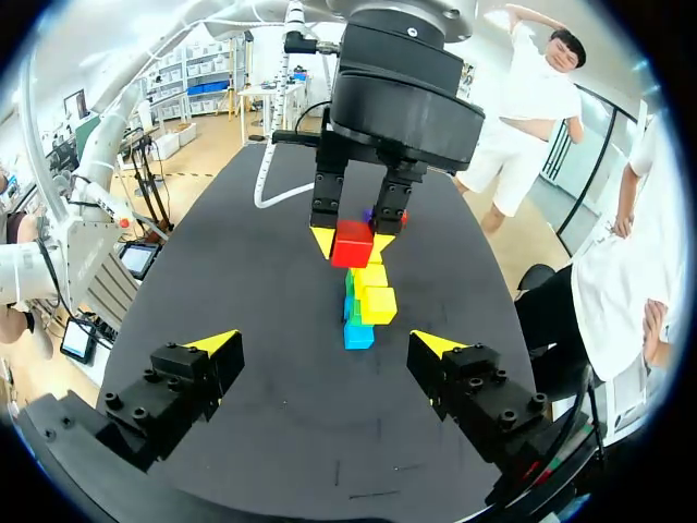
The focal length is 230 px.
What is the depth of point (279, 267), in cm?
34.8
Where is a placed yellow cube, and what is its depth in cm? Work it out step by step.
Pixel: (378, 304)
Edges: (379, 287), (379, 324)
Size in the image = 324 − 287 = 37 px
Physical size ≈ 3.9 cm
Depth = focal length × physical size / size in the image = 230 × 3.9 / 37 = 24.2 cm
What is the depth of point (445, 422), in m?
0.21
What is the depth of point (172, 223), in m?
1.41
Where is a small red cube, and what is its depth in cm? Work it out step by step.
Pixel: (352, 250)
Edges: (349, 267), (355, 223)
Size in the image = √((355 − 349)² + (267 − 223)²) = 44 px
Physical size ≈ 3.9 cm
Depth = focal length × physical size / size in the image = 230 × 3.9 / 44 = 20.4 cm
